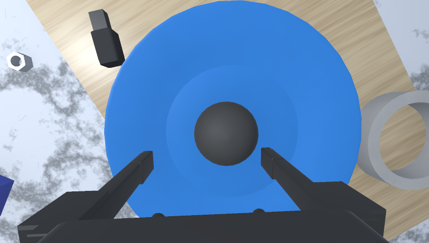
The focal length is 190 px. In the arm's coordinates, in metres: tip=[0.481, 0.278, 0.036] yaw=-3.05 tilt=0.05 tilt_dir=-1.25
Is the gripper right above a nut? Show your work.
Nut: pixel (15, 60)
Where the gripper would land: (207, 153)
Gap right in the picture: about -0.189 m
Gap up in the picture: about 0.093 m
Picture right, in the arm's axes = (cos(yaw), sin(yaw)) = (cos(-3.05), sin(-3.05)) = (-0.996, -0.091)
Picture up, in the arm's axes = (-sin(yaw), cos(yaw)) = (0.091, -0.996)
Move = gap right * picture right + gap up * picture up = -0.189 * (-0.996, -0.091) + 0.093 * (0.091, -0.996) = (0.197, -0.075) m
Goal = tip + move = (0.481, 0.278) + (0.197, -0.075) = (0.678, 0.203) m
Distance to move = sqrt(0.197^2 + (-0.075)^2) = 0.211 m
Lined up (within 0.02 m)? 0.211 >= 0.02, so no
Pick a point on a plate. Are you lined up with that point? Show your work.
Plate: pixel (248, 74)
Where the gripper would land: (207, 153)
Gap right in the picture: about 0.043 m
Gap up in the picture: about 0.076 m
Picture right, in the arm's axes = (cos(yaw), sin(yaw)) = (cos(-3.05), sin(-3.05)) = (-0.996, -0.091)
Picture up, in the arm's axes = (-sin(yaw), cos(yaw)) = (0.091, -0.996)
Move = gap right * picture right + gap up * picture up = 0.043 * (-0.996, -0.091) + 0.076 * (0.091, -0.996) = (-0.036, -0.080) m
Goal = tip + move = (0.481, 0.278) + (-0.036, -0.080) = (0.445, 0.198) m
Distance to move = sqrt((-0.036)^2 + (-0.080)^2) = 0.088 m
Lined up (within 0.02 m)? 0.088 >= 0.02, so no
